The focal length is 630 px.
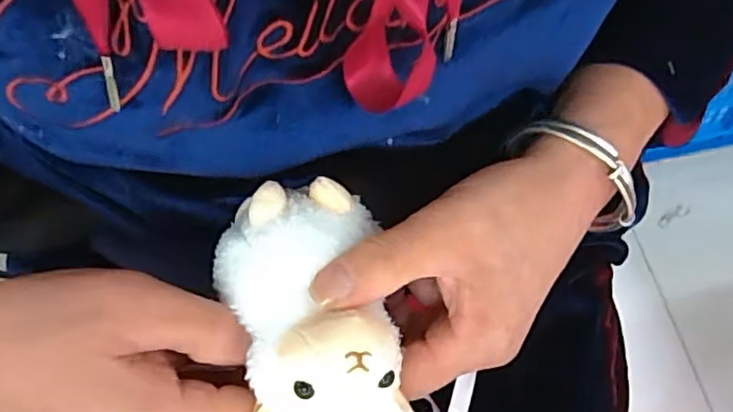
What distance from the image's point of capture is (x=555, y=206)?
0.264 metres

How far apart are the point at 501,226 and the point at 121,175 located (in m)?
0.174

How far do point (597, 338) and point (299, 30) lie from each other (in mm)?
239

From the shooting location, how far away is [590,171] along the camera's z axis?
0.271 m

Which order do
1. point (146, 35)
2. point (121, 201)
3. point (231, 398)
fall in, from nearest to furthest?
point (146, 35)
point (231, 398)
point (121, 201)

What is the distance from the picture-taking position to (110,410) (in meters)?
0.226

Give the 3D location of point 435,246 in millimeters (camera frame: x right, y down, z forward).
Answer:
(27, 16, 245)

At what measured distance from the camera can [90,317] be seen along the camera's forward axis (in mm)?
226

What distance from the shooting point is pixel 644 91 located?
294 millimetres

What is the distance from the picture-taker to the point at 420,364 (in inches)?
10.42

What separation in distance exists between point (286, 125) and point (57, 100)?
8.3 cm

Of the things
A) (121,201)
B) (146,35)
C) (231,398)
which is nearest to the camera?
(146,35)

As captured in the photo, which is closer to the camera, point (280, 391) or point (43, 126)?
point (280, 391)

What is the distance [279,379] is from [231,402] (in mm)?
29

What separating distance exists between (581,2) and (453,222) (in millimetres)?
102

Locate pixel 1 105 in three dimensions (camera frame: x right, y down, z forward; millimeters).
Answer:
(-136, -37, 249)

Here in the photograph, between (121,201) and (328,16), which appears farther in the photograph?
(121,201)

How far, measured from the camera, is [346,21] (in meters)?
0.227

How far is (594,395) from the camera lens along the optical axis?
0.328 m

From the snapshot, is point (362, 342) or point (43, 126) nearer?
point (362, 342)

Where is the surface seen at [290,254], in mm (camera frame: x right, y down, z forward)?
(-29, 19, 245)

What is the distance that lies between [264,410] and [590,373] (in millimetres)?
189

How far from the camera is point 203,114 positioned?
9.50 inches
